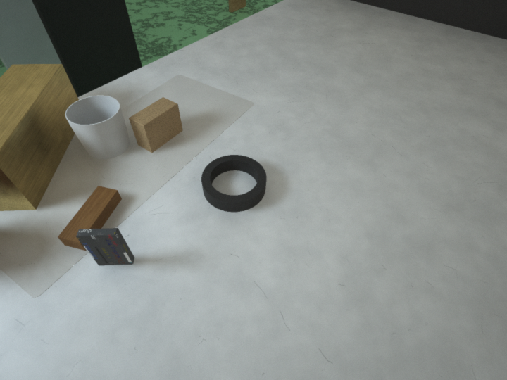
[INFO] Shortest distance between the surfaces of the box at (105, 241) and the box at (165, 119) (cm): 20.7 cm
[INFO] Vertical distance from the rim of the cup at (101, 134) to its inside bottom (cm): 7.1 cm
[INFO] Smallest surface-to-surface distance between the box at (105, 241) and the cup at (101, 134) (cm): 19.4 cm
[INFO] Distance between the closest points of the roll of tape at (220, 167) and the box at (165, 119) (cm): 11.6 cm
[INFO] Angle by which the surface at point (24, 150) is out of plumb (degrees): 0°
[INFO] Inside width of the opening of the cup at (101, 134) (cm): 8.1 cm
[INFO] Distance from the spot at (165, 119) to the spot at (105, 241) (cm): 25.6 cm
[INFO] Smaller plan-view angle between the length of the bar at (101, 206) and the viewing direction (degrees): 12°
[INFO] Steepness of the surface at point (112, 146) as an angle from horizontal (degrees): 85°
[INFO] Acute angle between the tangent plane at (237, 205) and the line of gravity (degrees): 1°
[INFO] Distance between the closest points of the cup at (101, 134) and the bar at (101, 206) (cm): 8.1 cm
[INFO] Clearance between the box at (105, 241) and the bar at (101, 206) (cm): 2.7 cm
